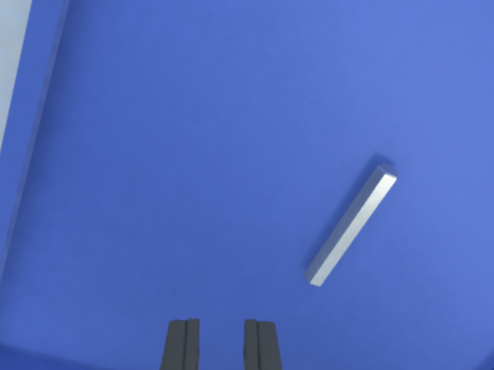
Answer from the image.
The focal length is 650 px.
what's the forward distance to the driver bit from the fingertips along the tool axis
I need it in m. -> Roughly 0.084 m ahead of the tips.
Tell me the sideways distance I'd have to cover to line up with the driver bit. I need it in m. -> That's 0.041 m to the right.
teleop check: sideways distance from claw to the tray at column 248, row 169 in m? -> About 0.007 m to the right.
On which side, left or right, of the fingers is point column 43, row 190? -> Left, judging by the image.
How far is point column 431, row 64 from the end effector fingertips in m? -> Something like 0.109 m.
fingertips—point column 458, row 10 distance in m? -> About 0.114 m straight-line.
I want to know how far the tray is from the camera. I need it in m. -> It's 0.205 m away.
